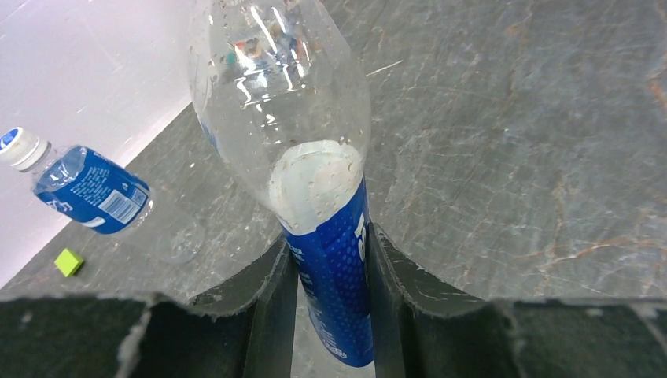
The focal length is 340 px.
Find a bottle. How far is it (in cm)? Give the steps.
Location: (86, 188)
Opposite edges: (82, 225), (115, 164)
Apparent span = sqrt((115 - 82)^2 + (225 - 164)^2) = 69 px
Actual span: about 6.4 cm
Depth = focal length * actual span / apparent span = 340 * 6.4 / 69 = 31.5 cm
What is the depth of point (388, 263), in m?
0.097
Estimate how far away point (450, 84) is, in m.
0.397
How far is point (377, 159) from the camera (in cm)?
38.3
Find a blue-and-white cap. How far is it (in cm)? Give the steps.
Location: (23, 147)
Opposite edges: (11, 166), (29, 132)
Apparent span = sqrt((29 - 11)^2 + (166 - 132)^2) = 38 px
Actual span: about 3.1 cm
Depth = focal length * actual span / apparent span = 340 * 3.1 / 38 = 27.7 cm
